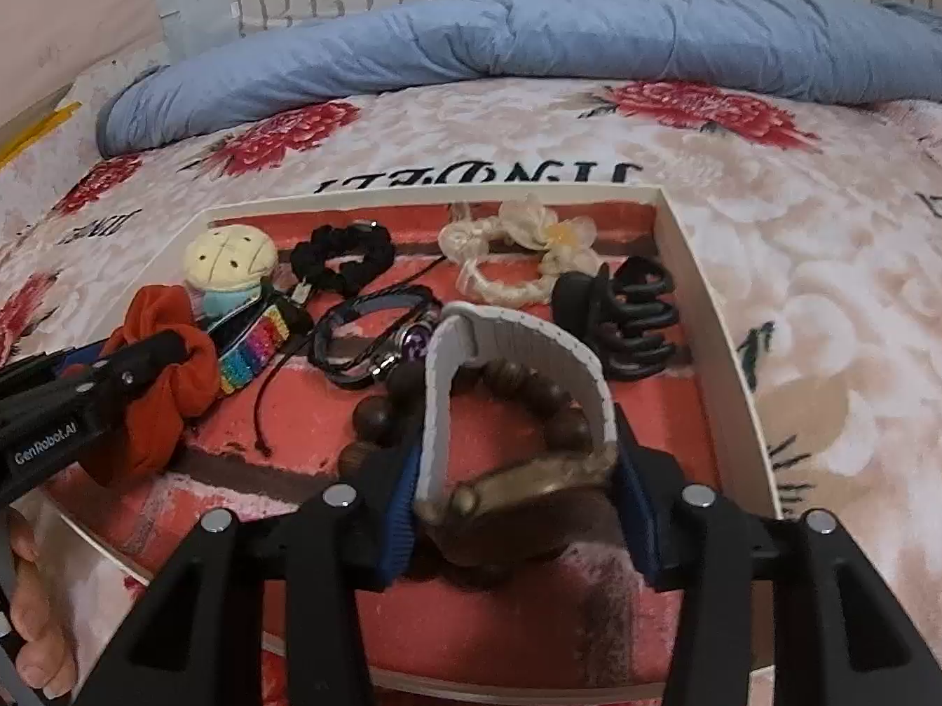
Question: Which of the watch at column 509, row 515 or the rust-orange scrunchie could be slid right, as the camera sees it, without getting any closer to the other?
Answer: the watch

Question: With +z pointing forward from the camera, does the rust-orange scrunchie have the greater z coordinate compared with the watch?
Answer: yes

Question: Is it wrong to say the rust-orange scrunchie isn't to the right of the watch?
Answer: no

